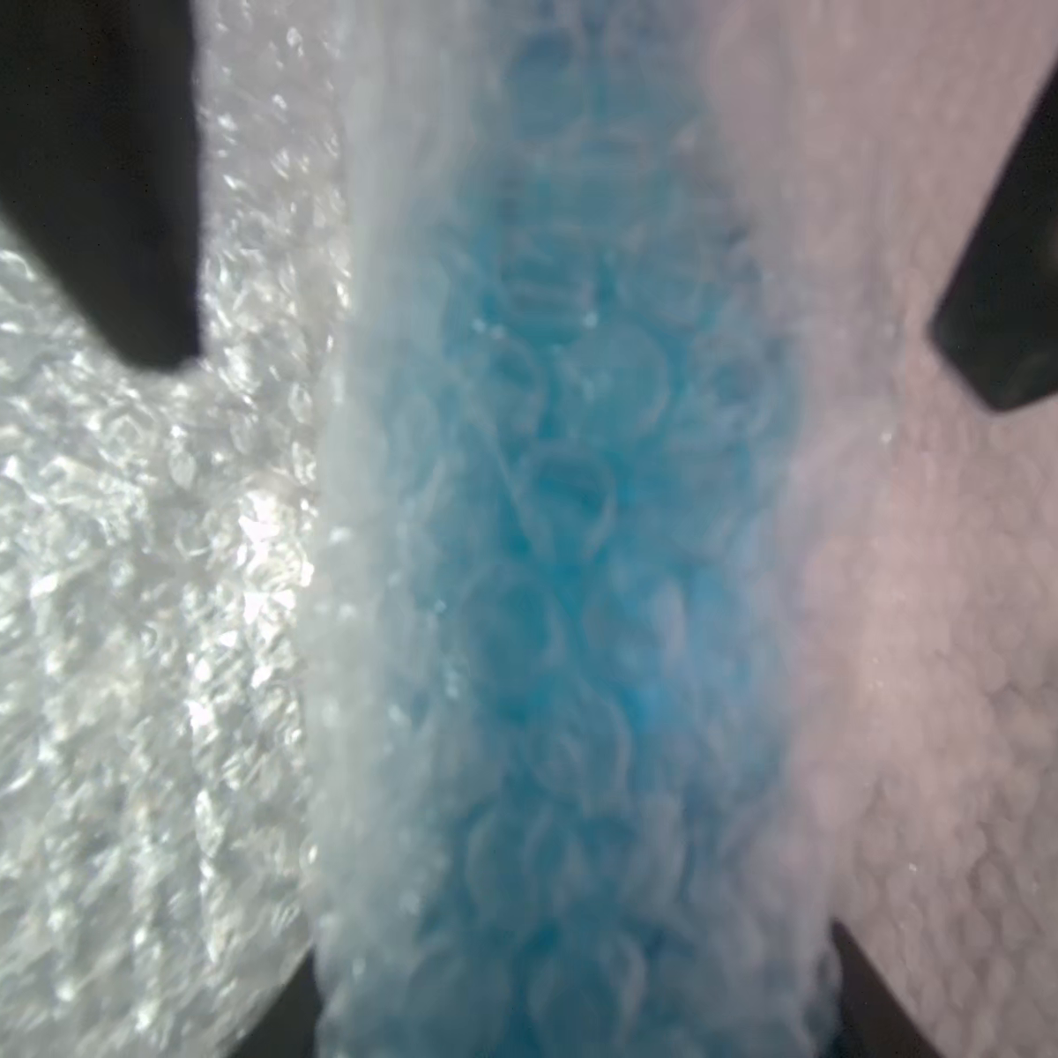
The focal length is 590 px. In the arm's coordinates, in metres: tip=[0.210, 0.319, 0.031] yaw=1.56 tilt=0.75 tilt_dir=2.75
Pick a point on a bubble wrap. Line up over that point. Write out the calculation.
Bubble wrap: at (26, 570)
Where the gripper would land: (540, 832)
Error right in the image ~ -0.088 m
Error up in the image ~ 0.043 m
Image right, in the arm's axes = (cos(yaw), sin(yaw)) = (cos(1.56), sin(1.56)) = (0.011, 1.000)
Image up, in the arm's axes = (-sin(yaw), cos(yaw)) = (-1.000, 0.011)
Move = error right * image right + error up * image up = -0.088 * (0.011, 1.000) + 0.043 * (-1.000, 0.011) = (-0.044, -0.088) m
New position = tip + move = (0.210, 0.319) + (-0.044, -0.088) = (0.166, 0.231) m
Length of the move = sqrt((-0.044)**2 + (-0.088)**2) = 0.098 m
Lined up before moving (within 0.02 m)? 0.098 >= 0.02, so no
